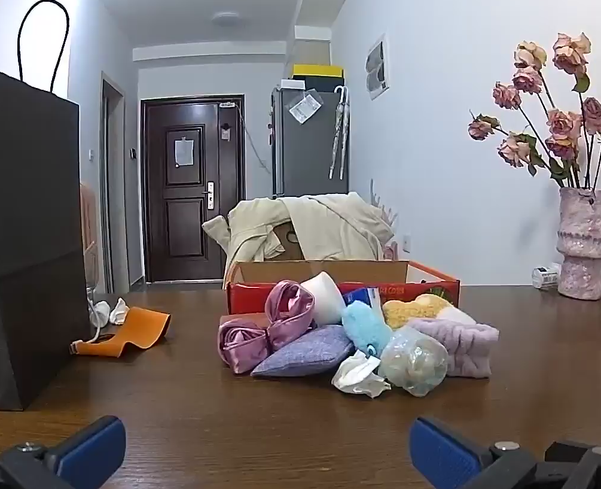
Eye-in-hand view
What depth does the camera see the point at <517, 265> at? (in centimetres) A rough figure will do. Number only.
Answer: 124
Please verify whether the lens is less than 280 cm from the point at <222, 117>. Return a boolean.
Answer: false
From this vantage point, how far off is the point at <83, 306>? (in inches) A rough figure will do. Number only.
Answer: 21
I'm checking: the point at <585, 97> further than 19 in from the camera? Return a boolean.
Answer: true
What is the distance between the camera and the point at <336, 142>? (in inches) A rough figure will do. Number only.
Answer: 130
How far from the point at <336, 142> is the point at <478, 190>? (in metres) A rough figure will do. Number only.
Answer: 1.94
